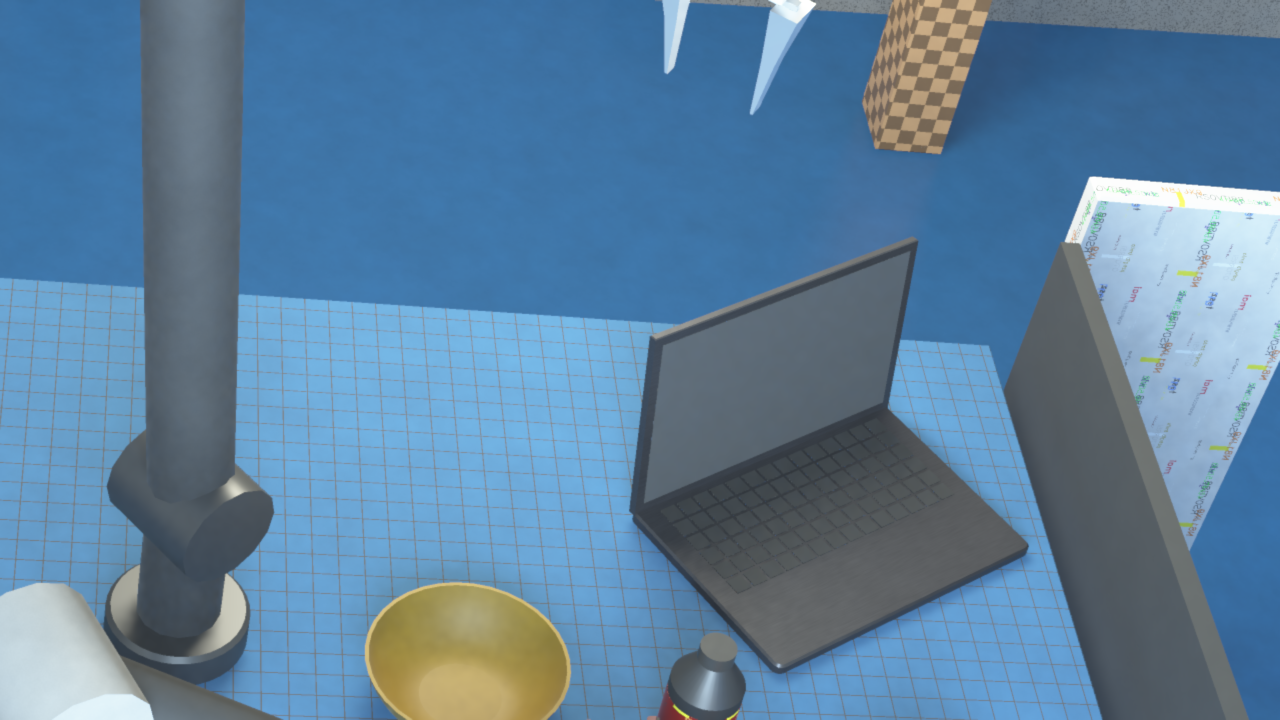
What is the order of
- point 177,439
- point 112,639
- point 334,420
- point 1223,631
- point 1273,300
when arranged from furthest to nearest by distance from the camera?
point 1223,631, point 1273,300, point 334,420, point 112,639, point 177,439

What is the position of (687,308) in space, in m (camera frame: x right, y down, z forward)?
(0.070, -0.076, 3.954)

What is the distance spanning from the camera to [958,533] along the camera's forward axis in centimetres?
241.7

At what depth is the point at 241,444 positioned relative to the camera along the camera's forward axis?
92.31 inches

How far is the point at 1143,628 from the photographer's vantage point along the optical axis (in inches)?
91.31

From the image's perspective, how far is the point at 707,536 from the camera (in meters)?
2.353

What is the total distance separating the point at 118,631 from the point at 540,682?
341 mm

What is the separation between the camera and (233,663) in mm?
2150

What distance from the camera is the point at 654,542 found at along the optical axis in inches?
92.36

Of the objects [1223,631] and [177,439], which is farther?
[1223,631]

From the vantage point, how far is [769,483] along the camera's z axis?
7.935 feet

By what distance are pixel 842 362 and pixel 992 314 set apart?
1678 mm

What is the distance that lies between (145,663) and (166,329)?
0.347 m

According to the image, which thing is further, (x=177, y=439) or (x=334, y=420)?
(x=334, y=420)

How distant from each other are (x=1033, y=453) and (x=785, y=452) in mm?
295

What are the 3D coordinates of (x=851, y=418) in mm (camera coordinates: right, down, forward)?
(198, 55, 2499)

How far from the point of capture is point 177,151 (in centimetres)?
176.7
